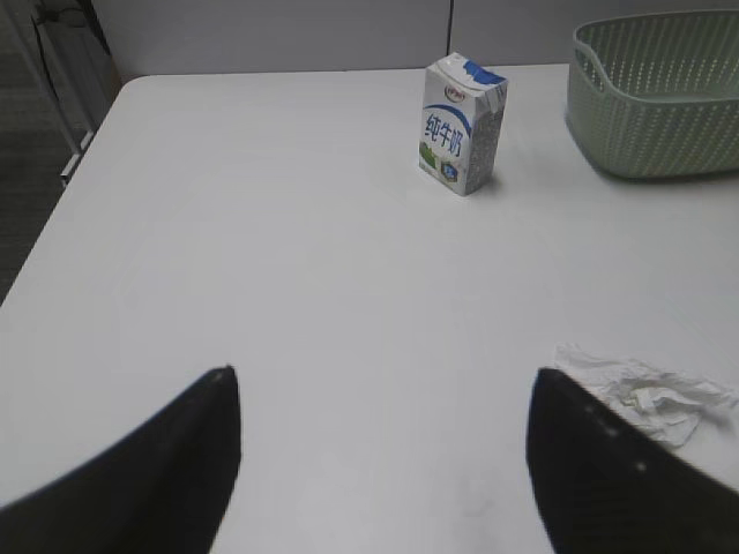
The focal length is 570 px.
**How does the arm need to move the fingertips, in the gripper frame, to reach the green basket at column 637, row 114? Use centimeters. Leave out the unit. Count left and down and forward as positive.**
[-21.5, -2.0, 38.4]

**How far across, left or right, is the blue-topped white carton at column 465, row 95 from the jaws? Use centimeters. Leave out the unit. Use signs: + is left.**
-7.0

**Would the hand remain short of the blue-topped white carton following a 15 centimetres forward move along its axis?**
yes

